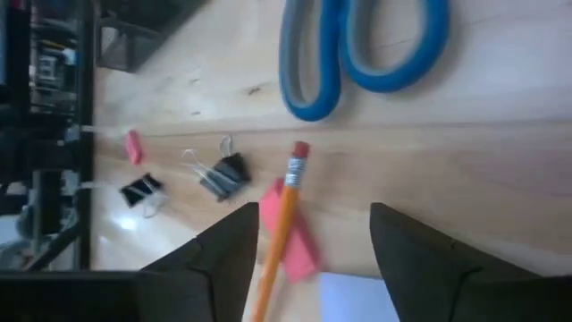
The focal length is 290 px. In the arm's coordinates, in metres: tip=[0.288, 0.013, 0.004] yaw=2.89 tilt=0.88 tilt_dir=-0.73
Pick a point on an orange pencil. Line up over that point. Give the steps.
Orange pencil: pixel (297, 164)
Going straight down, the gripper lands at: (346, 206)
Error right in the image: about -0.014 m
Error up in the image: about 0.017 m
Image right, in the arm's axes = (cos(yaw), sin(yaw)) = (cos(2.89), sin(2.89)) = (-0.969, 0.249)
Image up, in the arm's axes = (-sin(yaw), cos(yaw)) = (-0.249, -0.969)
Move = error right * image right + error up * image up = -0.014 * (-0.969, 0.249) + 0.017 * (-0.249, -0.969) = (0.009, -0.020) m
Goal = tip + move = (0.288, 0.013) + (0.009, -0.020) = (0.297, -0.007) m
Distance to move = sqrt(0.009^2 + (-0.020)^2) = 0.022 m
Already lined up (within 0.02 m)? 0.022 >= 0.02, so no
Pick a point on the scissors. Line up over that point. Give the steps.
Scissors: pixel (344, 13)
Going straight down, the gripper lands at: (346, 206)
Error right in the image: about 0.005 m
Error up in the image: about 0.076 m
Image right, in the arm's axes = (cos(yaw), sin(yaw)) = (cos(2.89), sin(2.89)) = (-0.969, 0.249)
Image up, in the arm's axes = (-sin(yaw), cos(yaw)) = (-0.249, -0.969)
Move = error right * image right + error up * image up = 0.005 * (-0.969, 0.249) + 0.076 * (-0.249, -0.969) = (-0.024, -0.072) m
Goal = tip + move = (0.288, 0.013) + (-0.024, -0.072) = (0.264, -0.059) m
Distance to move = sqrt((-0.024)^2 + (-0.072)^2) = 0.076 m
Already lined up (within 0.02 m)? 0.076 >= 0.02, so no
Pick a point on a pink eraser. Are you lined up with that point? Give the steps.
Pink eraser: pixel (134, 148)
Going straight down, the gripper lands at: (346, 206)
Error right in the image: about -0.291 m
Error up in the image: about 0.034 m
Image right, in the arm's axes = (cos(yaw), sin(yaw)) = (cos(2.89), sin(2.89)) = (-0.969, 0.249)
Image up, in the arm's axes = (-sin(yaw), cos(yaw)) = (-0.249, -0.969)
Move = error right * image right + error up * image up = -0.291 * (-0.969, 0.249) + 0.034 * (-0.249, -0.969) = (0.274, -0.105) m
Goal = tip + move = (0.288, 0.013) + (0.274, -0.105) = (0.562, -0.092) m
Distance to move = sqrt(0.274^2 + (-0.105)^2) = 0.293 m
Lined up (within 0.02 m)? 0.293 >= 0.02, so no
